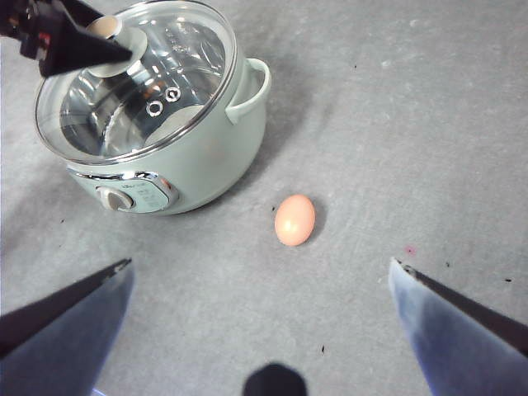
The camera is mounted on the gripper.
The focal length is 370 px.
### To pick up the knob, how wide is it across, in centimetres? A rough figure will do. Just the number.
3

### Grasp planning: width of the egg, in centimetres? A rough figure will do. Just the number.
4

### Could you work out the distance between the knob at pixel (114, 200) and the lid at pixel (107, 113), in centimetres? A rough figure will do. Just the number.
14

